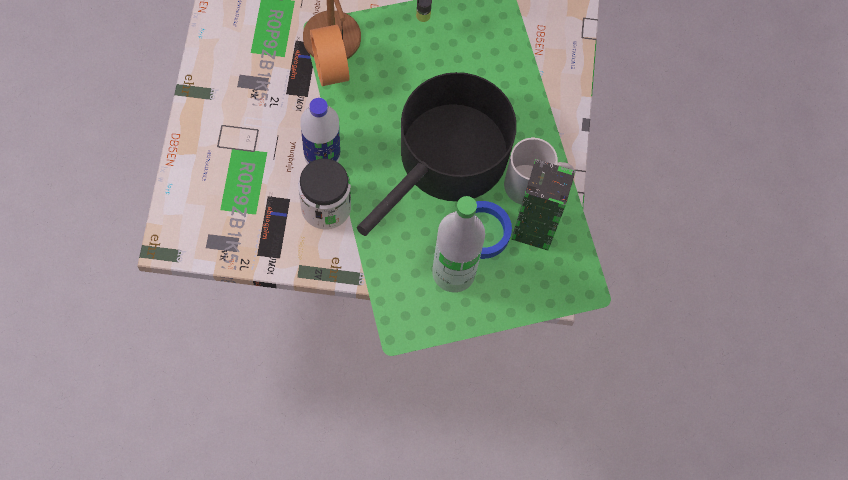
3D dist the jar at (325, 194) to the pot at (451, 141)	0.3 meters
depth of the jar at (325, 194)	2.1 meters
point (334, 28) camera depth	2.2 meters
